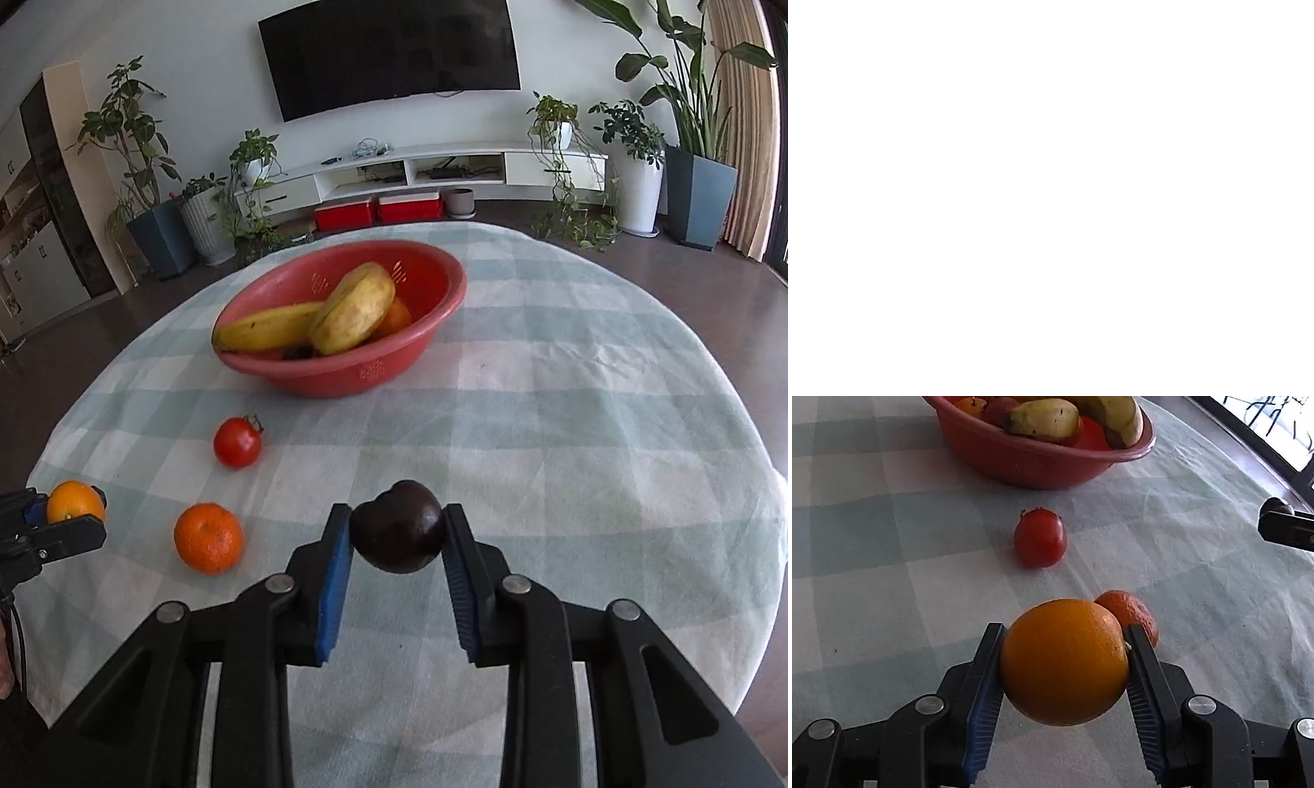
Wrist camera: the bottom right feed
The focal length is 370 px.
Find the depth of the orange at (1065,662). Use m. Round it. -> 0.09 meters
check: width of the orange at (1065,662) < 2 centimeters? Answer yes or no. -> No
